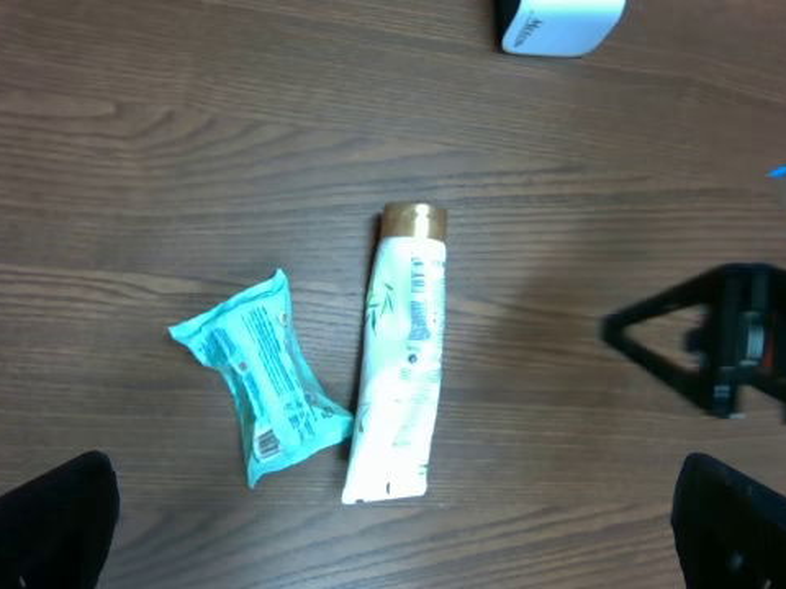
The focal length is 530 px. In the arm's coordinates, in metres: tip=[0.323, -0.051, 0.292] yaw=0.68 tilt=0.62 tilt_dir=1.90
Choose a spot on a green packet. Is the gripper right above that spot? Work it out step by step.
Green packet: at (241, 337)
Spot straight below the gripper: (288, 392)
Offset right in the picture ≈ -0.032 m
Offset up in the picture ≈ 0.035 m
Picture right, in the arm's axes = (cos(yaw), sin(yaw)) = (cos(0.68), sin(0.68)) = (0.778, 0.629)
Picture up, in the arm's axes = (-sin(yaw), cos(yaw)) = (-0.629, 0.778)
Move = offset right × picture right + offset up × picture up = -0.032 × (0.778, 0.629) + 0.035 × (-0.629, 0.778) = (-0.047, 0.007) m
Goal = tip + move = (0.323, -0.051) + (-0.047, 0.007) = (0.276, -0.044) m
Distance to move = √((-0.047)² + 0.007²) = 0.048 m
Lined up (within 0.02 m)? 0.048 ≥ 0.02, so no
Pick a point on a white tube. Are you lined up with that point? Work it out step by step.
White tube: at (408, 285)
Spot straight below the gripper: (288, 392)
Offset right in the picture ≈ 0.078 m
Offset up in the picture ≈ 0.073 m
Picture right, in the arm's axes = (cos(yaw), sin(yaw)) = (cos(0.68), sin(0.68)) = (0.778, 0.629)
Picture up, in the arm's axes = (-sin(yaw), cos(yaw)) = (-0.629, 0.778)
Move = offset right × picture right + offset up × picture up = 0.078 × (0.778, 0.629) + 0.073 × (-0.629, 0.778) = (0.015, 0.106) m
Goal = tip + move = (0.323, -0.051) + (0.015, 0.106) = (0.338, 0.055) m
Distance to move = √(0.015² + 0.106²) = 0.107 m
Lined up (within 0.02 m)? 0.107 ≥ 0.02, so no
